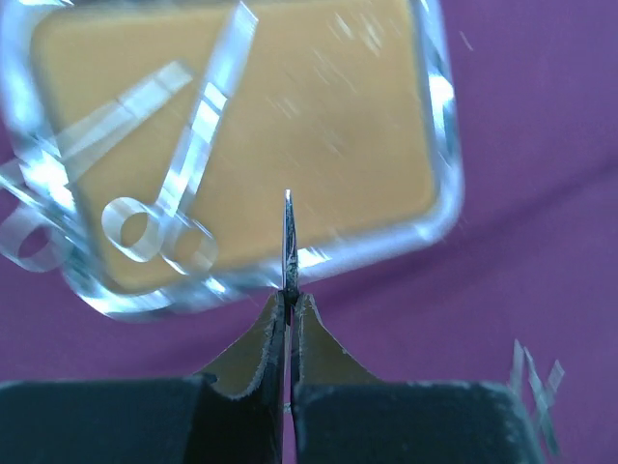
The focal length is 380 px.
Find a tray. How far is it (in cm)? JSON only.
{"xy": [56, 192], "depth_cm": 20.7}
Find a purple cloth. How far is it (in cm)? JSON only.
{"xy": [524, 268], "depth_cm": 31.6}
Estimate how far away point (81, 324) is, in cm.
22.5
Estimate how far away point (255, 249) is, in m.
0.25
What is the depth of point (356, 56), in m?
0.24
